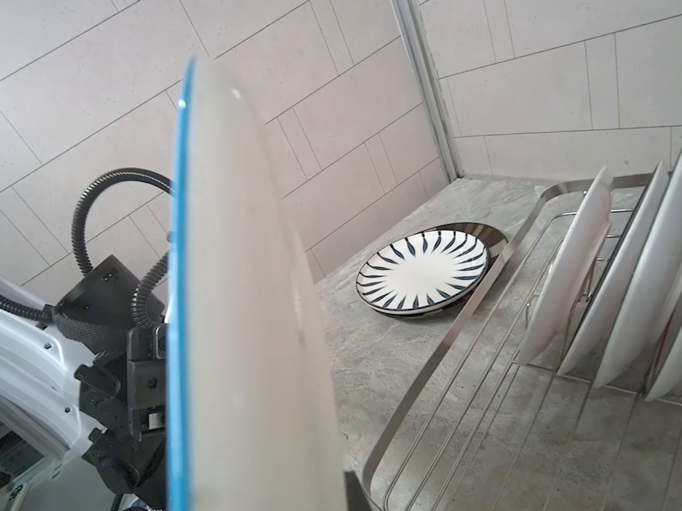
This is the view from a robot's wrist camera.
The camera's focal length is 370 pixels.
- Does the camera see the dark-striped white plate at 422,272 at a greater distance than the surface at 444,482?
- Yes
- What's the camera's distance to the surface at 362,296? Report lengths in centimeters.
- 58.3 cm
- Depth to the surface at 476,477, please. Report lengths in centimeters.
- 34.0 cm
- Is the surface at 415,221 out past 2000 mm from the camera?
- No
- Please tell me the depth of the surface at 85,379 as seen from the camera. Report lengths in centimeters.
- 28.7 cm
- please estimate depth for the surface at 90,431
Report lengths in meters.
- 0.351 m
